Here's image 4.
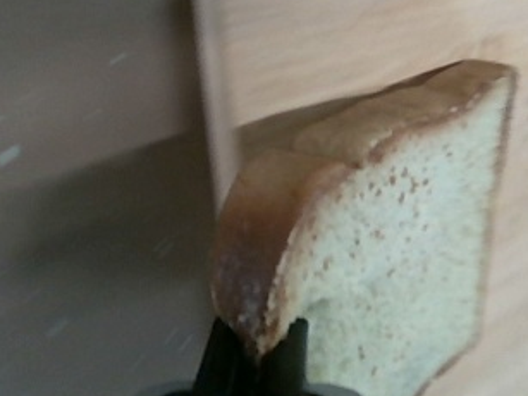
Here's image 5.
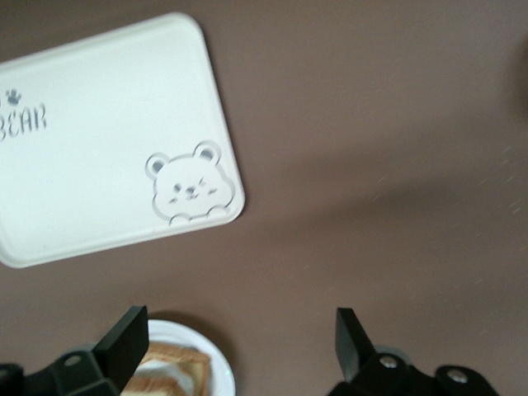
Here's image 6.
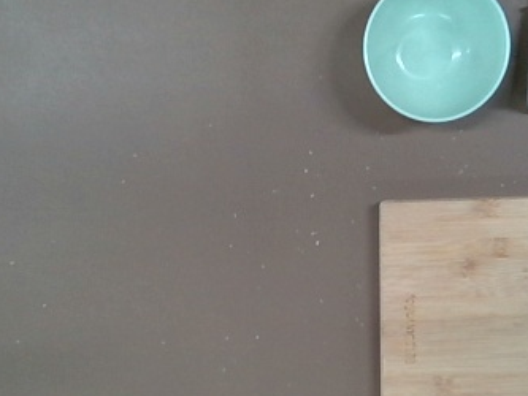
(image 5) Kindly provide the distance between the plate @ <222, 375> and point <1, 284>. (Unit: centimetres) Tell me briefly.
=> Estimated: 37.1 centimeters.
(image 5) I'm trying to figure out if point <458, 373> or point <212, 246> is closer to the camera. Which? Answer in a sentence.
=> Pretty sure it's point <458, 373>.
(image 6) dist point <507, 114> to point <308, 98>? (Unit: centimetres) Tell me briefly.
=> About 18.1 centimeters apart.
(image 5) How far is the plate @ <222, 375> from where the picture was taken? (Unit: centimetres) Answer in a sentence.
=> The plate @ <222, 375> sits about 47.5 centimeters away.
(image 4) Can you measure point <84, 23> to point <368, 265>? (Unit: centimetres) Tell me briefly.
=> approx 11.6 centimeters
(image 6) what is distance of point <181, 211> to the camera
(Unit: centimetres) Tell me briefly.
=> About 58.1 centimeters.
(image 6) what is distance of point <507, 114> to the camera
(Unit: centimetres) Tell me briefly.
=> Roughly 54.6 centimeters.
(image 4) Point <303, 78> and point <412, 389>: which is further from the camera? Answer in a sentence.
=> I think point <412, 389>.
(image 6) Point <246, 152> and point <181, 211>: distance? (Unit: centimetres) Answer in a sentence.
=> I'd say 8.2 centimeters.
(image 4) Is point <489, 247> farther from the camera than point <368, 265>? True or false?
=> True
